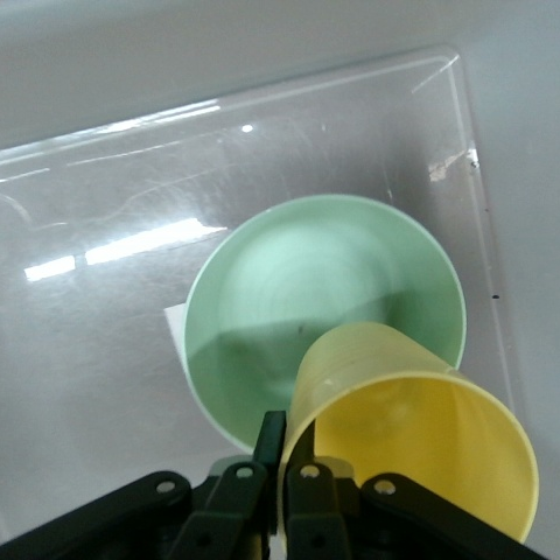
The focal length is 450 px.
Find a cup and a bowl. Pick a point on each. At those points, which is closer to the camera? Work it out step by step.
Cup: at (406, 432), depth ≈ 19.4 cm
Bowl: at (313, 280), depth ≈ 23.3 cm
Comparison: 19.4 < 23.3
Answer: cup
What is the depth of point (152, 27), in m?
0.146
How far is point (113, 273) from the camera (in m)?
0.225
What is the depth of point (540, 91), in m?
0.181
